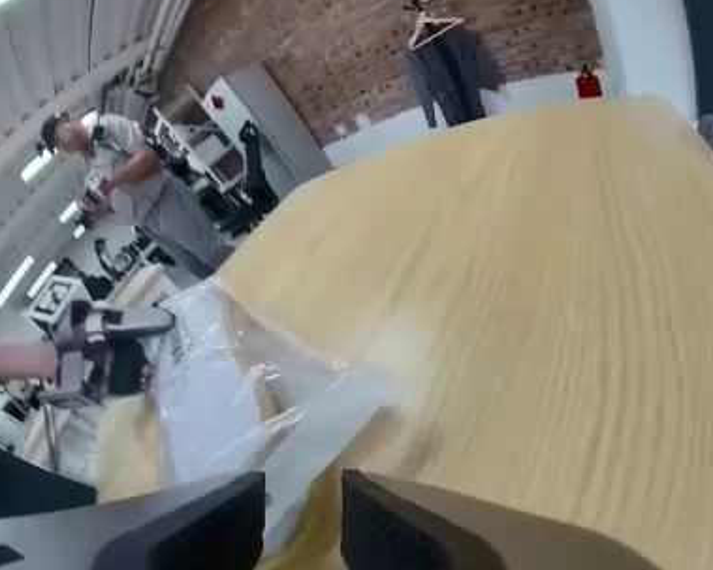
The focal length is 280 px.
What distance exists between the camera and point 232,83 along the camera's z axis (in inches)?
89.76

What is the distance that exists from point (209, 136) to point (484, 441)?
4.394 metres

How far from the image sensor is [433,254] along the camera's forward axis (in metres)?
0.194

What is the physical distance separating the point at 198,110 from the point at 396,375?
14.885 feet

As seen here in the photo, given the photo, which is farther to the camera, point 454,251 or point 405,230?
point 405,230

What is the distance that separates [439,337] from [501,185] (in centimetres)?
14.8

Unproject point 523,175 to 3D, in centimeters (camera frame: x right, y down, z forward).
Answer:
(13.1, -8.7, 21.3)

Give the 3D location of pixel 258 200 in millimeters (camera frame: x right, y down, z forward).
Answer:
(-878, -808, 2527)

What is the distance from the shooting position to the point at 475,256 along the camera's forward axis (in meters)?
0.174

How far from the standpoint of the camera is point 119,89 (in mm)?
2815

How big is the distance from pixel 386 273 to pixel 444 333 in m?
0.074

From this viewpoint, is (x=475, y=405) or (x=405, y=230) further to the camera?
(x=405, y=230)

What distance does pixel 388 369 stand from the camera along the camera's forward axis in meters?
0.140

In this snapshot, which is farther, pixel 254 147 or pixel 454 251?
pixel 254 147

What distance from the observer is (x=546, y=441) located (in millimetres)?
85

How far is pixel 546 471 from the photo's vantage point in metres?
0.077

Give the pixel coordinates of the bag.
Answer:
(326, 416)

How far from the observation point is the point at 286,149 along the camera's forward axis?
276.3 cm
